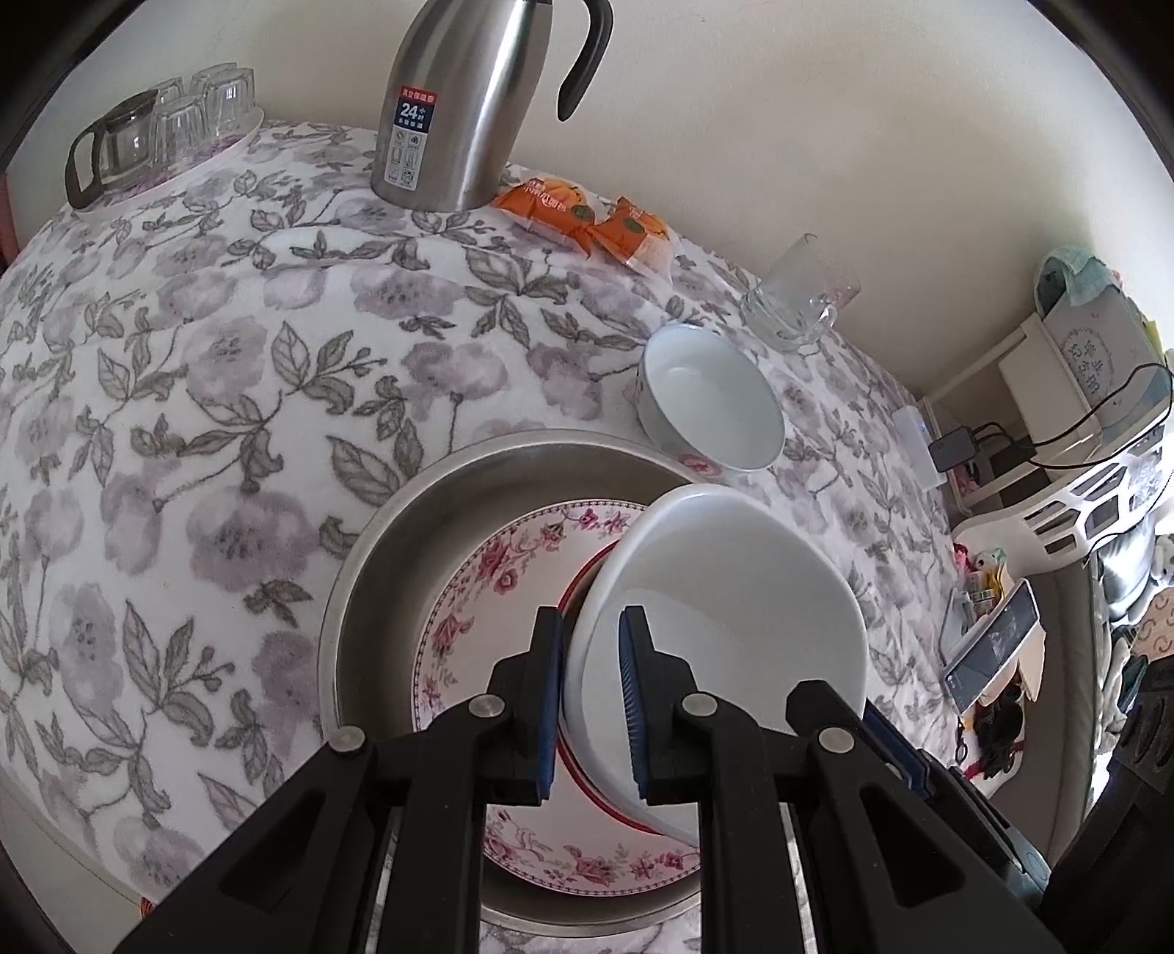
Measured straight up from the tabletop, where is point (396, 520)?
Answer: Its height is 0.051 metres.
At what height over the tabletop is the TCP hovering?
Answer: I'd estimate 0.101 metres.
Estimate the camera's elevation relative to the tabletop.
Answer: It's 0.225 metres up.
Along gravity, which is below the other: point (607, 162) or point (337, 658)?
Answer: Point (607, 162) is lower.
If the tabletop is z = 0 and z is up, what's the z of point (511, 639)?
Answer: Its height is 0.030 metres.
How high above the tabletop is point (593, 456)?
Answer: Its height is 0.047 metres.
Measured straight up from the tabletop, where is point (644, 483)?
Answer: Its height is 0.045 metres.
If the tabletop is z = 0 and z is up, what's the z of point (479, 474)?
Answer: Its height is 0.046 metres.
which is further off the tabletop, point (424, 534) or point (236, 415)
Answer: It's point (424, 534).
